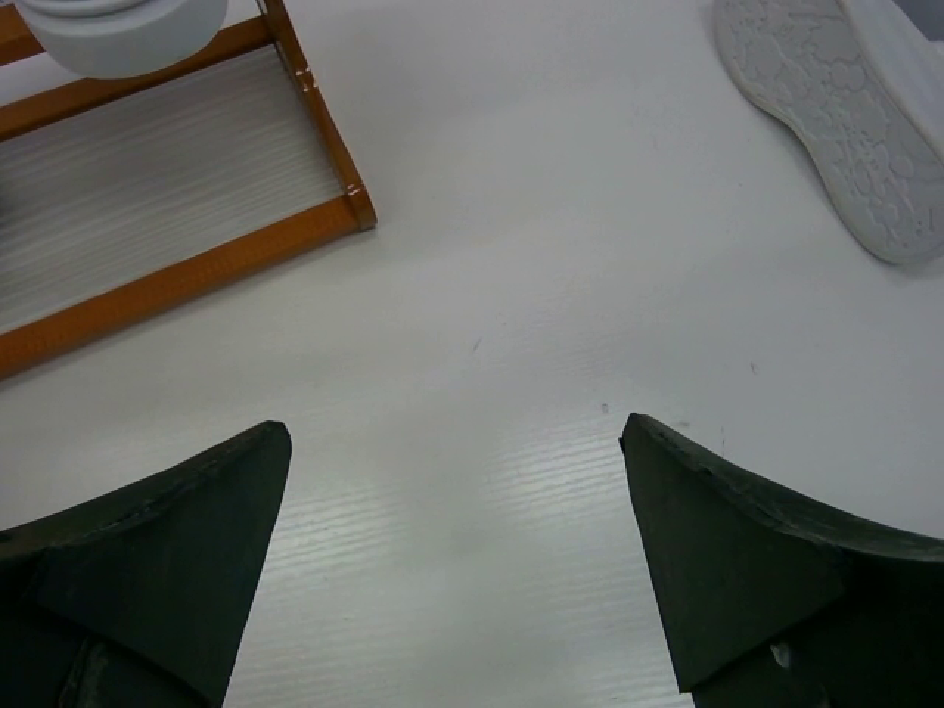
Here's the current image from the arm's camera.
[request] What distance along the pointing axis separates the jaws from the white sneaker?
A: 55.6 cm B: 259.2 cm C: 25.8 cm D: 120.1 cm
[reply] C
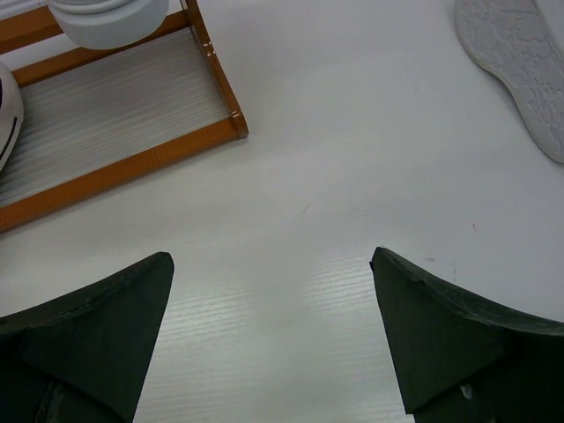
[request] What distance along the pointing axis separates the jaws from the sole-up white shoe at 514,37?
A: 13.7 cm B: 27.2 cm C: 19.3 cm
[reply] B
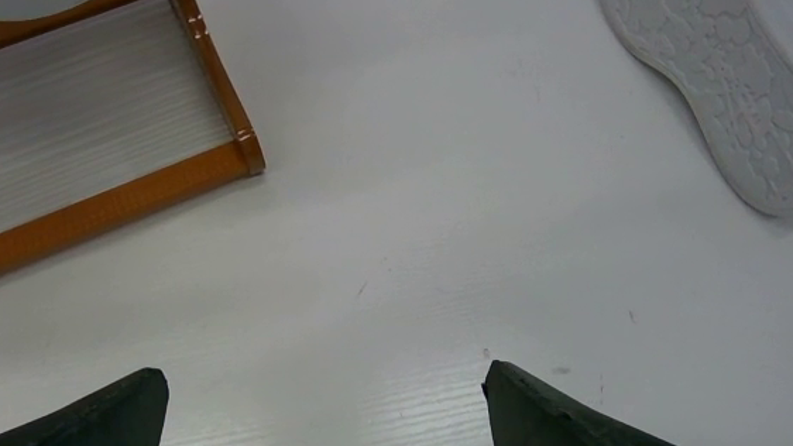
[request] What distance along the pointing axis separates the jaws from the sole-up white shoe at 710,24?
A: 125.9 cm B: 57.5 cm C: 275.8 cm D: 26.3 cm
[reply] D
